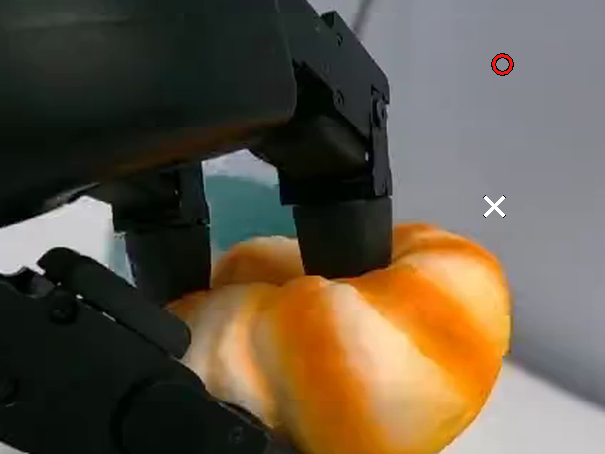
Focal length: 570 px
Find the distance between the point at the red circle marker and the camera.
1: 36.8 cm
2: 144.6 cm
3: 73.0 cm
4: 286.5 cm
1
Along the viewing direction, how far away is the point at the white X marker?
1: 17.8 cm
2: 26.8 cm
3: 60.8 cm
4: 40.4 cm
4
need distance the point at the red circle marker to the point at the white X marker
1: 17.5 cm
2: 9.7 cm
2
